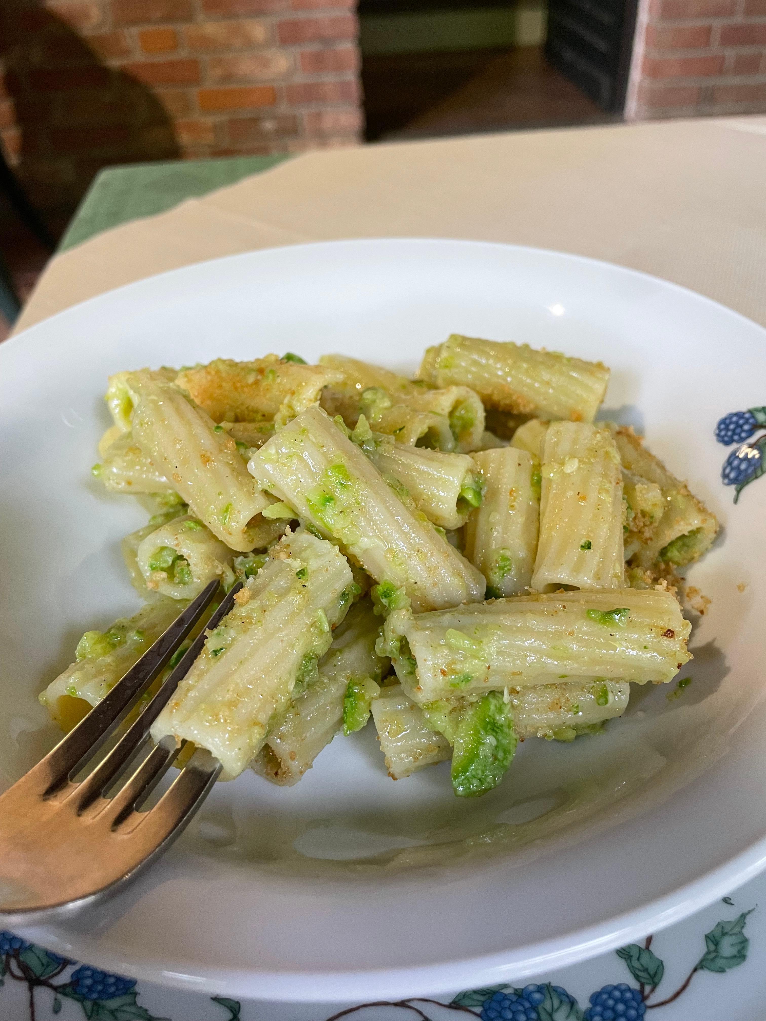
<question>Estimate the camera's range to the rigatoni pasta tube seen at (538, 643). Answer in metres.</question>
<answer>0.162 metres.</answer>
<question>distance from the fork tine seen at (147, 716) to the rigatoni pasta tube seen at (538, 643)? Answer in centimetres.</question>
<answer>5.9 centimetres.</answer>
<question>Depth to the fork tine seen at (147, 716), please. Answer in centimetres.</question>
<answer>15.9 centimetres.</answer>
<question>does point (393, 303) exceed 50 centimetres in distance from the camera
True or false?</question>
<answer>False.</answer>
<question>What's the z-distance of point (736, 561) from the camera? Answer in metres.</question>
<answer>0.180 metres.</answer>
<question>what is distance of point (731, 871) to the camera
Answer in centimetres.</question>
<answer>12.8 centimetres.</answer>
